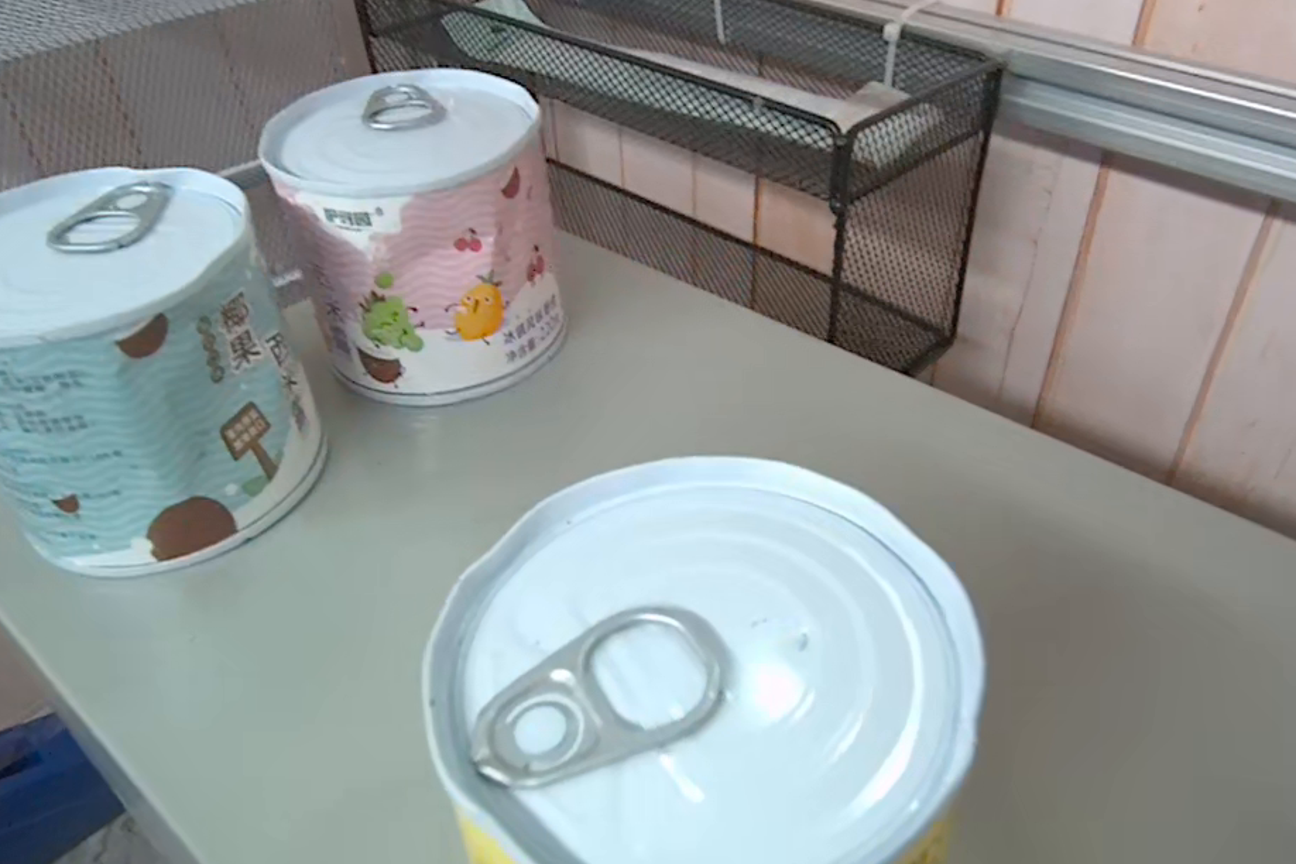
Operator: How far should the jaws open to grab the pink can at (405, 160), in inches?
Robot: It's about 2.4 in across.
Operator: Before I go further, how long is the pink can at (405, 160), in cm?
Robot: That's around 9.5 cm.
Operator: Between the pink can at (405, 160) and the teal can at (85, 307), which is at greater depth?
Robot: That would be the pink can.
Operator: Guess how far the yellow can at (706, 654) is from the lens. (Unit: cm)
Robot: 12.5 cm, roughly.
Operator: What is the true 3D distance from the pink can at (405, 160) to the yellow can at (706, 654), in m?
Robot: That's roughly 0.179 m.
